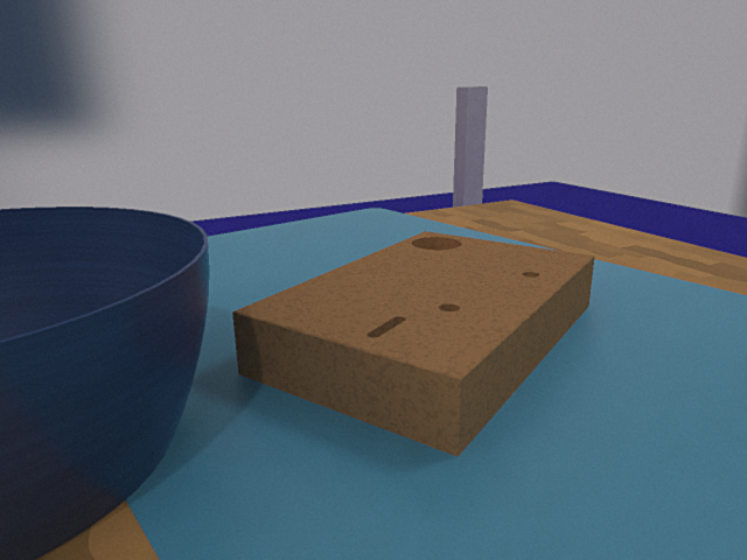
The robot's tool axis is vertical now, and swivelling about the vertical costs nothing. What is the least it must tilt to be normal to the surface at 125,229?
85 deg

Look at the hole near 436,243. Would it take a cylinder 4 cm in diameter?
No

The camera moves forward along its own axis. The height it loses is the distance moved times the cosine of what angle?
71 deg

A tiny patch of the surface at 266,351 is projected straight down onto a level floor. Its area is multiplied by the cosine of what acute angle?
90 deg

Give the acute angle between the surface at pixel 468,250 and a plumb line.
90 deg

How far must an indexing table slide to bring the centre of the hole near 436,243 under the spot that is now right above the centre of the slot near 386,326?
11 cm

